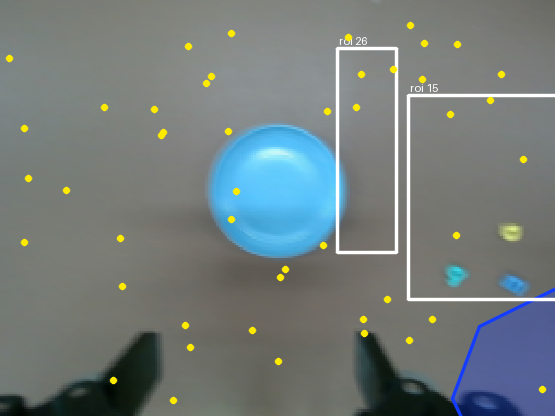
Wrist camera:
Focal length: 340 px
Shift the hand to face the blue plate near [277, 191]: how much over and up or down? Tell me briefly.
Move the gripper 0.006 m to the right and 0.061 m up.
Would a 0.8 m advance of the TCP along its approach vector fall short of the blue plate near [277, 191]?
no
